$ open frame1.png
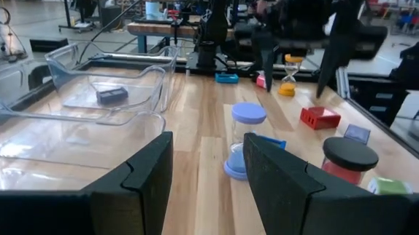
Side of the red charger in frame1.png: right.
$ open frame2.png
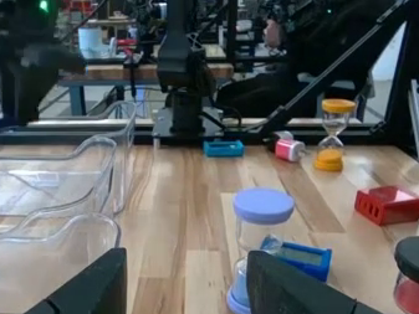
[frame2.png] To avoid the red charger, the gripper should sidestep left.
